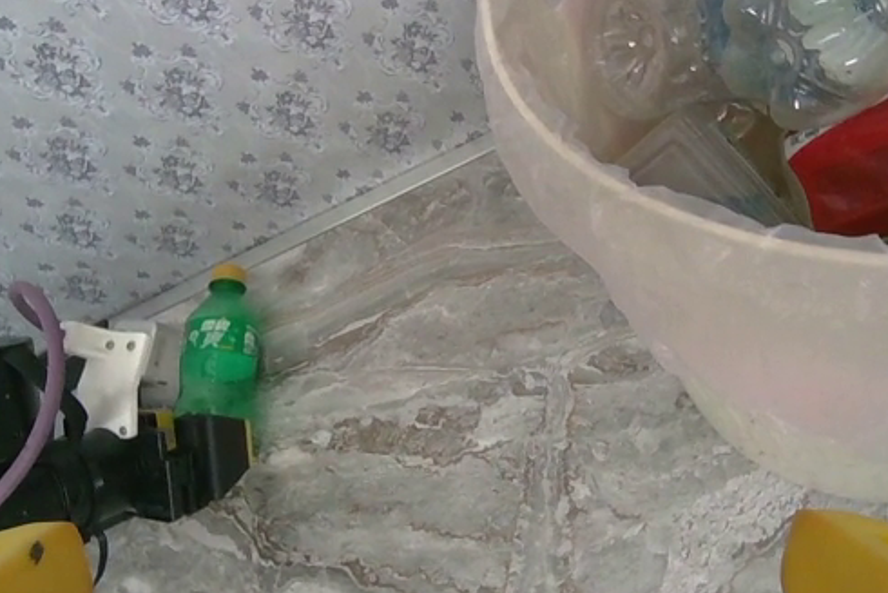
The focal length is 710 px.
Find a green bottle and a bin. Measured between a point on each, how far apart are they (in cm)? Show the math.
Green bottle: at (222, 329), depth ~ 57.1 cm
Bin: at (843, 359), depth ~ 16.6 cm
Difference across the image ~ 26.5 cm
Depth difference = 57.1 - 16.6 = 40.5 cm
Total distance = sqrt(difference across the image**2 + depth difference**2) = sqrt(26.5**2 + 40.5**2) = 48.4 cm
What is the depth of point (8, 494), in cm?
35.6
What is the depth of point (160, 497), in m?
0.454
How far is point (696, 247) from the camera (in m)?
0.162
